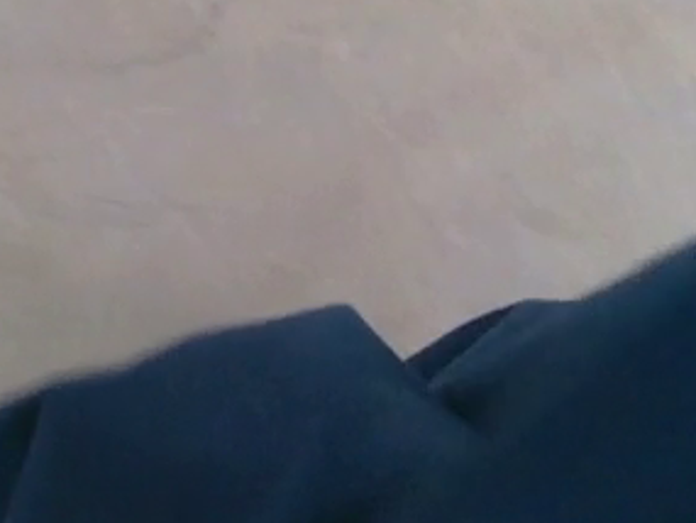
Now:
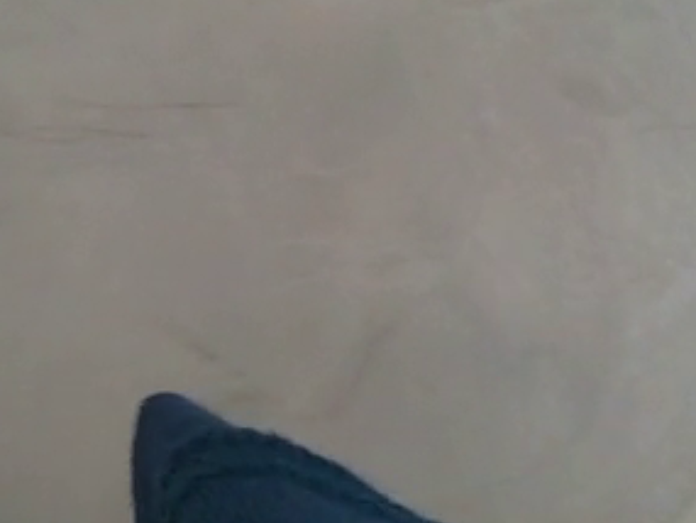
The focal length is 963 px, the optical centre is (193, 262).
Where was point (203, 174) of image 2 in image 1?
[192, 255]
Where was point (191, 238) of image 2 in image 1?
[179, 298]
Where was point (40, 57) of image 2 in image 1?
[75, 166]
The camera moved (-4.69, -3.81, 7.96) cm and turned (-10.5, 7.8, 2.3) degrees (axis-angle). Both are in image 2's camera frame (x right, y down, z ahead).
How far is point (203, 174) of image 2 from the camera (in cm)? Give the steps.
Match in image 1: (192, 255)
Lens distortion: small
Without the rotation = (192, 255) rotated by (10.5, -7.8, -2.3) degrees = (55, 78)
Shift in x = 55 - 203 = -148 px
Pixels from centre = 55 - 193 = -138 px
Depth = (focal length * move right - pixels from centre * move ahead) / shift = (963 * (-4.69) - (-138) * 7.96) / (-148) = (-4516.47 - (-1098.48)) / (-148) = -3417.99 / (-148) = 23.1 cm
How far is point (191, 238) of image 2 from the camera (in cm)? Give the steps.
Match in image 1: (179, 298)
Lens distortion: small
Without the rotation = (179, 298) rotated by (10.5, -7.8, -2.3) degrees = (44, 123)
Shift in x = 44 - 191 = -147 px
Pixels from centre = 44 - 193 = -149 px
Depth = (focal length * move right - pixels from centre * move ahead) / shift = (963 * (-4.69) - (-149) * 7.96) / (-147) = (-4516.47 - (-1186.04)) / (-147) = -3330.43 / (-147) = 22.7 cm
